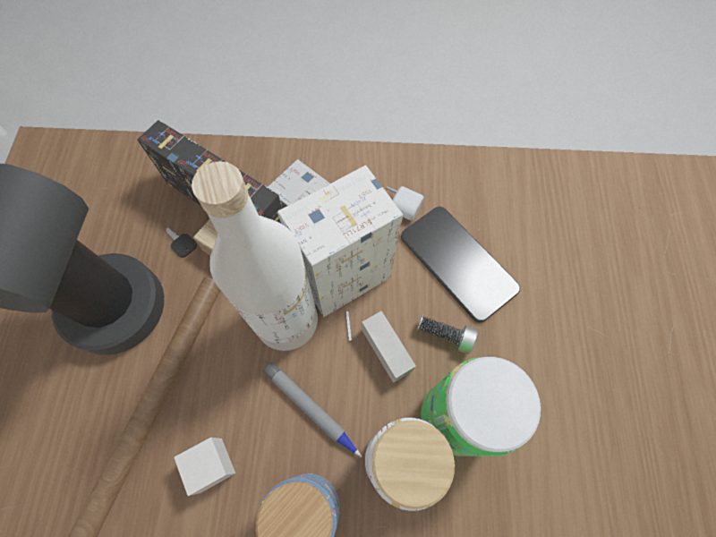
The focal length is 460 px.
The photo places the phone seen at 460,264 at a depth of 574 millimeters.
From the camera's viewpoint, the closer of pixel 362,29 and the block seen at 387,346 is the block seen at 387,346.
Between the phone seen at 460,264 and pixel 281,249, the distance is 289 millimeters.
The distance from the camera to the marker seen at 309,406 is 500 millimeters.
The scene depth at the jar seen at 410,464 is 356 millimeters.
